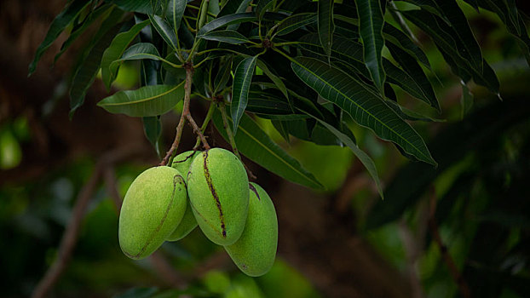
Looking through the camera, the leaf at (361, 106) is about 101.6 centimetres away.
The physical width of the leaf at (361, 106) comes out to 3.7 centimetres.
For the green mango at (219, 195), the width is 6.4 centimetres.
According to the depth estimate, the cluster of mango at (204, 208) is 96.6 centimetres from the camera.
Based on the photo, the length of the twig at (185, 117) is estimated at 11.4 centimetres.
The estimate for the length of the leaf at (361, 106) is 19.7 centimetres.
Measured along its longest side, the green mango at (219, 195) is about 10.5 centimetres.
